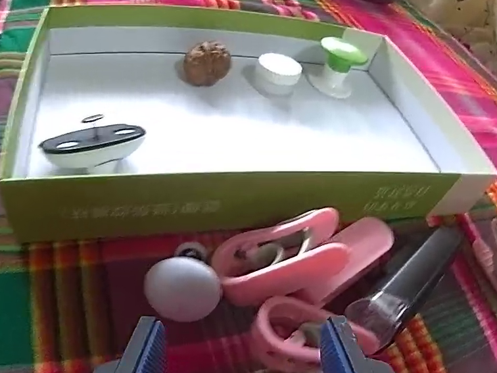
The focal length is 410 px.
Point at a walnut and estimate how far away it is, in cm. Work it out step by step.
Location: (208, 60)
Endpoints: (182, 63), (231, 63)
Size in the image = 231 - 182 = 49 px
True size ≈ 2.8 cm
Distance from the camera = focal length × true size / size in the image = 410 × 2.8 / 49 = 23.4 cm
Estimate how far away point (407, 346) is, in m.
0.16
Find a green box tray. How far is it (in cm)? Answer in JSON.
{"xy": [229, 197], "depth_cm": 15.2}
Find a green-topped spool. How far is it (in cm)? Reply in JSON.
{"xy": [339, 64], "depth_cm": 24.1}
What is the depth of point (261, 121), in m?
0.22
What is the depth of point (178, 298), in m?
0.13
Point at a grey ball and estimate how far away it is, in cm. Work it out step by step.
Location: (181, 288)
Endpoints: (157, 264), (208, 314)
Size in the image = √((208 - 157)² + (314 - 264)²) = 71 px
True size ≈ 2.4 cm
Distance from the camera = focal length × true size / size in the image = 410 × 2.4 / 71 = 13.9 cm
